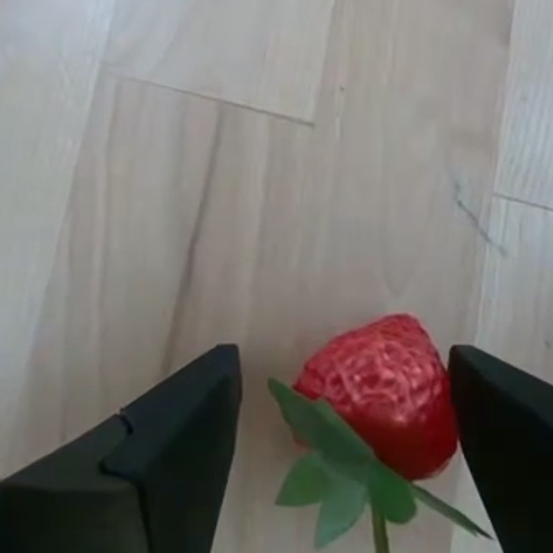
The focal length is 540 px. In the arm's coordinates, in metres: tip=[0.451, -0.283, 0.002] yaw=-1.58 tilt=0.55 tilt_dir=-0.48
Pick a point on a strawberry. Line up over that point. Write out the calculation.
Strawberry: at (383, 397)
Spot straight below the gripper: (346, 374)
Offset right in the picture ≈ 0.002 m
Offset up in the picture ≈ -0.004 m
Picture right, in the arm's axes = (cos(yaw), sin(yaw)) = (cos(-1.58), sin(-1.58)) = (-0.009, -1.000)
Picture up, in the arm's axes = (-sin(yaw), cos(yaw)) = (1.000, -0.009)
Move = offset right × picture right + offset up × picture up = 0.002 × (-0.009, -1.000) + (-0.004) × (1.000, -0.009) = (-0.004, -0.002) m
New position = tip + move = (0.451, -0.283) + (-0.004, -0.002) = (0.447, -0.285) m
Distance to move = √((-0.004)² + (-0.002)²) = 0.004 m
Already lined up (within 0.02 m)? 0.004 < 0.02, so yes
